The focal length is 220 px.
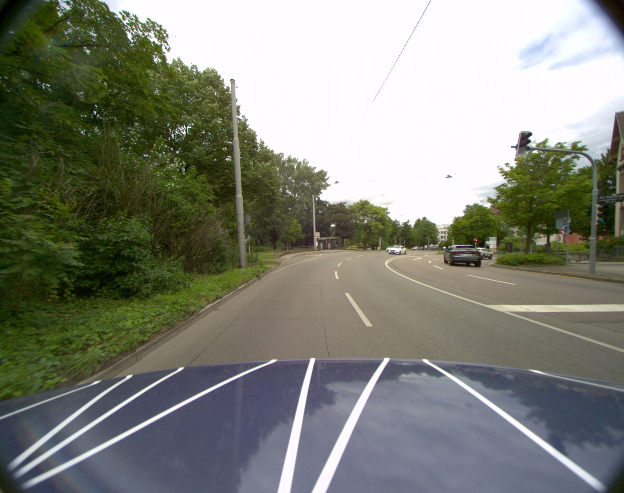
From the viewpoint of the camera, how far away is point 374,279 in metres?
10.9

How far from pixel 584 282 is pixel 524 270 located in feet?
13.7

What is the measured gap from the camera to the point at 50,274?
2.64 meters

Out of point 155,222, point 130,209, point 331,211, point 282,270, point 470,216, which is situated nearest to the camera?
point 130,209

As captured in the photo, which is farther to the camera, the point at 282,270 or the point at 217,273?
the point at 282,270

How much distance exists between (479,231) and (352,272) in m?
61.2

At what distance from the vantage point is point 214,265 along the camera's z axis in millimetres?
9958

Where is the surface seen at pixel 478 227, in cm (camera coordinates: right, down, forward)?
(4422, -564, 5844)

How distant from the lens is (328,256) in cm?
2991

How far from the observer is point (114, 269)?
4577 mm

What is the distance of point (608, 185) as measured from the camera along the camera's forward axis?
26180 millimetres

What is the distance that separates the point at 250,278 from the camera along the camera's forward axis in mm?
9503

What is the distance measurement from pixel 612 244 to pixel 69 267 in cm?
3674

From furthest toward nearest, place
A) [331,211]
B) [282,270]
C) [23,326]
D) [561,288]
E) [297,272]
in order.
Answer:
[331,211], [282,270], [297,272], [561,288], [23,326]

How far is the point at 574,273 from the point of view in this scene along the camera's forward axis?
11247 millimetres

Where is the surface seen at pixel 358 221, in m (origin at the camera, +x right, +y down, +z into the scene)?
(10.27, -6.38, 50.28)

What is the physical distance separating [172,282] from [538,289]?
40.1 feet

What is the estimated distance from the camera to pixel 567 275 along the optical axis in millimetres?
10589

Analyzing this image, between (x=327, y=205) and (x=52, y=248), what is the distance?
58.3m

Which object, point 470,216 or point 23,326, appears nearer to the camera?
point 23,326

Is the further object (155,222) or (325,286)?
(325,286)

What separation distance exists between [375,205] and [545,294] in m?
48.1

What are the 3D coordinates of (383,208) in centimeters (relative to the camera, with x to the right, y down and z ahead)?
(1620, -933, 5048)
